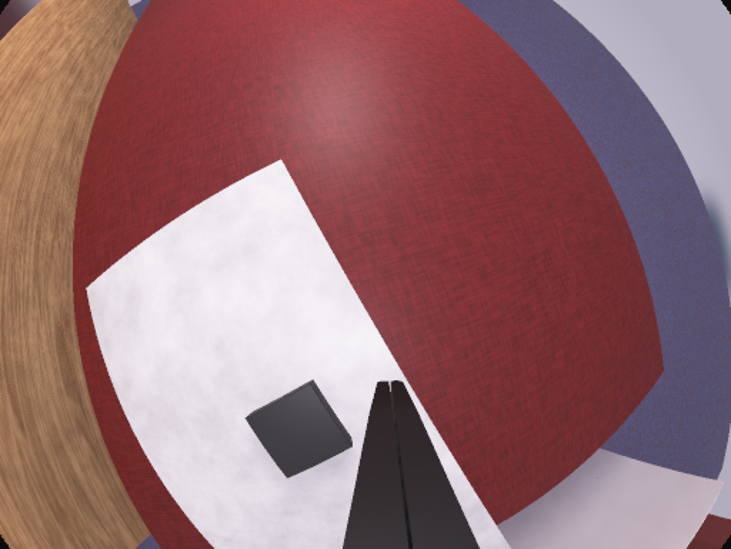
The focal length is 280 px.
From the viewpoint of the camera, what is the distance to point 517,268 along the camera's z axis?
0.294 metres

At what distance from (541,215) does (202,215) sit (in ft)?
1.381

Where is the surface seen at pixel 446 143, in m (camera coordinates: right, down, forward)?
(0.104, -0.168, 0.322)

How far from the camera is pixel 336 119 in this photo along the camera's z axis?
31.6 centimetres

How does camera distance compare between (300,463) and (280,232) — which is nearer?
(300,463)

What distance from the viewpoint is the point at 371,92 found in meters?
0.332

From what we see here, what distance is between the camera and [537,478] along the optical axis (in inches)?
9.46

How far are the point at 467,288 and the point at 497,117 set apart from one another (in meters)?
0.276

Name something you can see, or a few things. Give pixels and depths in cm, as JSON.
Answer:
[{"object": "box", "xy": [300, 429], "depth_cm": 21.5}]

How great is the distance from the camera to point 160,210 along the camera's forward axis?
10.69 inches

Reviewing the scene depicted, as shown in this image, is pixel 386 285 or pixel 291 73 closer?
pixel 386 285

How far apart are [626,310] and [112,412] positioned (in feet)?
2.418

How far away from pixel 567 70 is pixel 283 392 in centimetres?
273.8

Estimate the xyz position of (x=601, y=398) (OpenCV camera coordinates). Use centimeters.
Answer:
(33.6, 17.6, 26.8)

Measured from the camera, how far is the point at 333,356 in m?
0.255

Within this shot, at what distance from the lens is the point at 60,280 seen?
0.345 m

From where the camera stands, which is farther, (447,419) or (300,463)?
(447,419)

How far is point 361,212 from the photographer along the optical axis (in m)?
0.291
